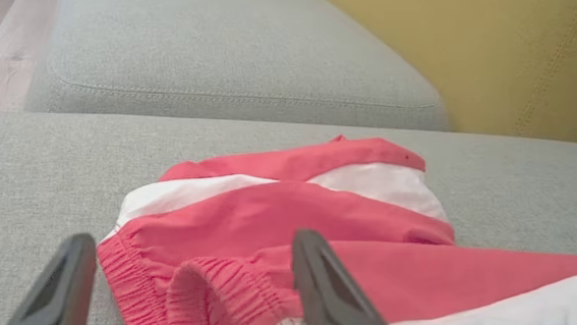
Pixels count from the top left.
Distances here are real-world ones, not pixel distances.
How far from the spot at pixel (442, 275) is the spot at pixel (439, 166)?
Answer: 22.2cm
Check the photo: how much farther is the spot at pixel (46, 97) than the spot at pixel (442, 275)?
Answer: 33.6cm
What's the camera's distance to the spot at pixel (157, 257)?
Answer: 22.2cm
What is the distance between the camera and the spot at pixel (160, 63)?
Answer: 60.3cm
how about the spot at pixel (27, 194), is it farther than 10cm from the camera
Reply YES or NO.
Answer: YES
